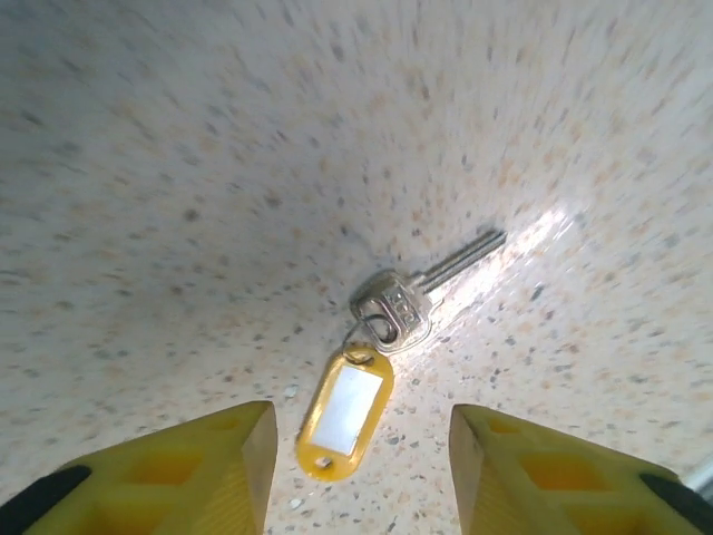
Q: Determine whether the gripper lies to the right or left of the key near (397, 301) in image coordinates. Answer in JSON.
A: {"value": "left"}
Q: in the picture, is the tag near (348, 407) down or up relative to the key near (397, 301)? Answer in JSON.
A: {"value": "down"}
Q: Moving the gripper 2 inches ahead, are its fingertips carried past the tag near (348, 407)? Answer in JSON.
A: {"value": true}
